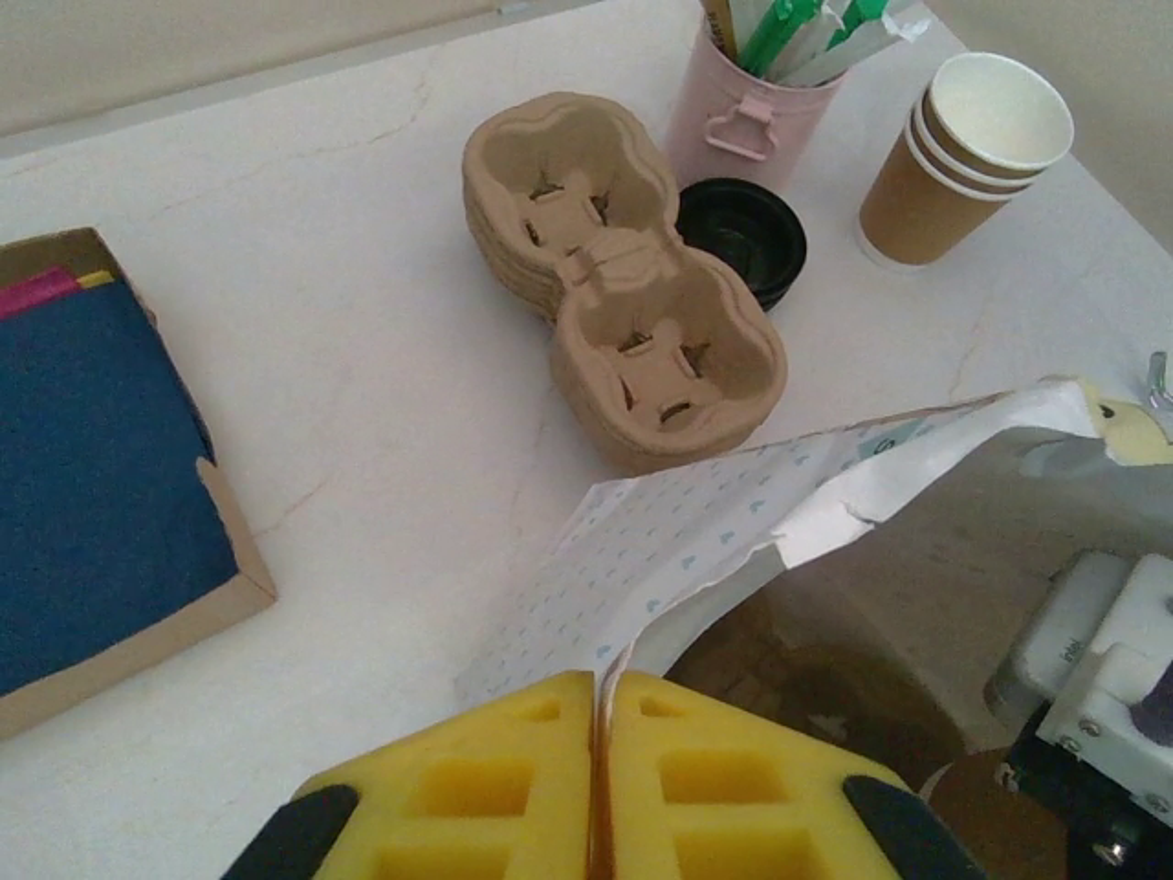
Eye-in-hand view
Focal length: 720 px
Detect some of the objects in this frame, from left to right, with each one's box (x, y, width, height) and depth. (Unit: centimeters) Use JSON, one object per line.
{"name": "cardboard box", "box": [0, 229, 277, 510], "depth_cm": 37.1}
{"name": "dark blue napkin", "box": [0, 280, 238, 415], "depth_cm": 34.5}
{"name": "cardboard cup carrier", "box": [464, 94, 322, 379], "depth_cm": 40.2}
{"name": "pink bucket", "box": [665, 26, 178, 166], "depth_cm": 41.9}
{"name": "black plastic lid", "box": [676, 178, 130, 132], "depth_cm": 46.2}
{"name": "cardboard cup carrier", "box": [858, 53, 216, 215], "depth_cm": 40.3}
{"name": "brown paper cup", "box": [860, 125, 154, 143], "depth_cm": 45.5}

